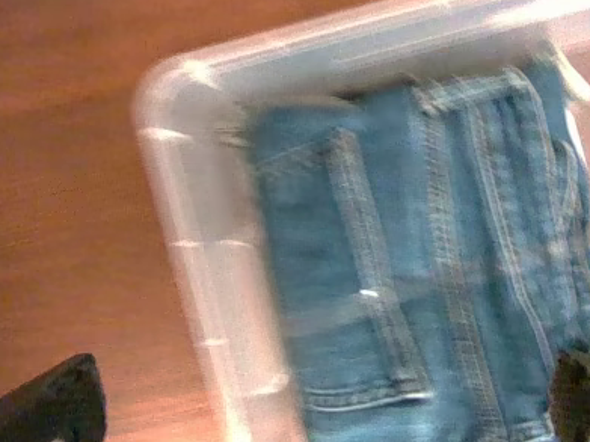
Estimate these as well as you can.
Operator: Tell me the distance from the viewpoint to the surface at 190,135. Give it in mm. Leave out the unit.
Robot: 268
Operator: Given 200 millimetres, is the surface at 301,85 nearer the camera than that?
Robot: no
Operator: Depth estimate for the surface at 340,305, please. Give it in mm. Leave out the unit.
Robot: 264
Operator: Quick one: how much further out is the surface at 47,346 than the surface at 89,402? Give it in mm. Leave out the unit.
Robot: 316
